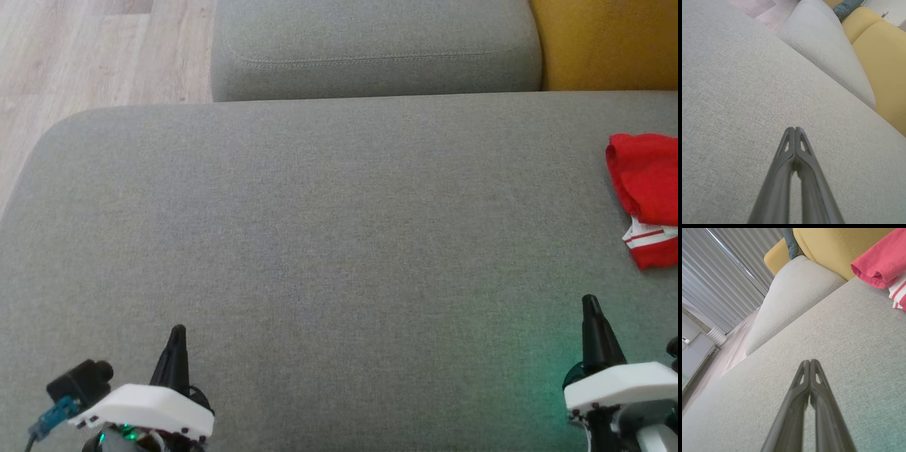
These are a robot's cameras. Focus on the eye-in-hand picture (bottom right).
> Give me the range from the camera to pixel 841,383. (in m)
0.17 m
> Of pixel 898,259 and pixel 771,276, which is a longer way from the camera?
pixel 771,276
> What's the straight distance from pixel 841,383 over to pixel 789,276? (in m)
1.21 m
